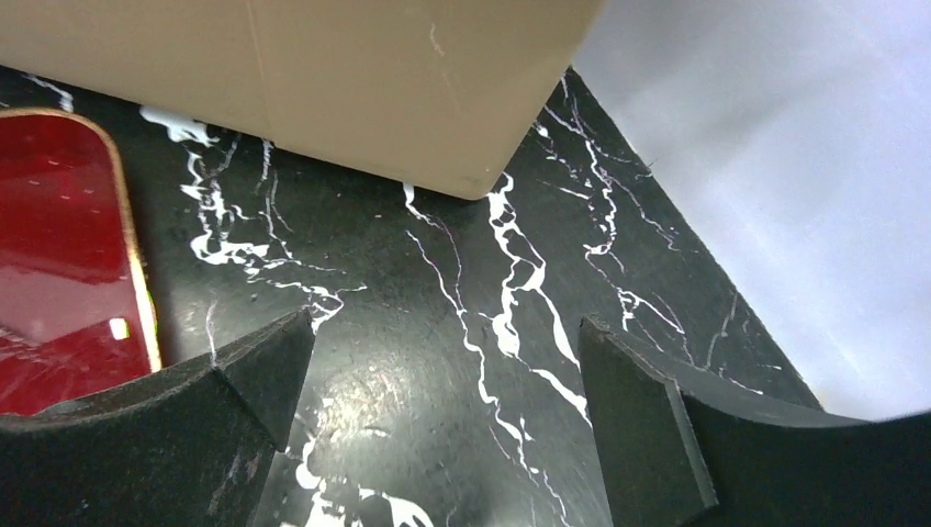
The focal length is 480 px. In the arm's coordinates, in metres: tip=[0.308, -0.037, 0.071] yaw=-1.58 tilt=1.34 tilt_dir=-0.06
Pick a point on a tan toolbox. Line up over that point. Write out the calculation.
Tan toolbox: at (329, 77)
Spot straight below the gripper: (413, 375)
Gap right in the image ≈ -0.045 m
Gap up in the image ≈ 0.094 m
Image right, in the arm's axes = (cos(yaw), sin(yaw)) = (cos(-1.58), sin(-1.58)) = (-0.009, -1.000)
Image up, in the arm's axes = (-sin(yaw), cos(yaw)) = (1.000, -0.009)
Move = gap right * image right + gap up * image up = -0.045 * (-0.009, -1.000) + 0.094 * (1.000, -0.009) = (0.094, 0.044) m
Goal = tip + move = (0.308, -0.037) + (0.094, 0.044) = (0.402, 0.007) m
Distance to move = sqrt(0.094^2 + 0.044^2) = 0.104 m
Lined up to begin with (within 0.02 m)? 0.104 >= 0.02, so no
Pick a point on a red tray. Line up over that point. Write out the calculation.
Red tray: at (66, 253)
Spot straight below the gripper: (413, 375)
Gap right in the image ≈ -0.143 m
Gap up in the image ≈ 0.041 m
Image right, in the arm's axes = (cos(yaw), sin(yaw)) = (cos(-1.58), sin(-1.58)) = (-0.009, -1.000)
Image up, in the arm's axes = (-sin(yaw), cos(yaw)) = (1.000, -0.009)
Move = gap right * image right + gap up * image up = -0.143 * (-0.009, -1.000) + 0.041 * (1.000, -0.009) = (0.042, 0.143) m
Goal = tip + move = (0.308, -0.037) + (0.042, 0.143) = (0.350, 0.106) m
Distance to move = sqrt(0.042^2 + 0.143^2) = 0.149 m
Lined up to begin with (within 0.02 m)? 0.149 >= 0.02, so no
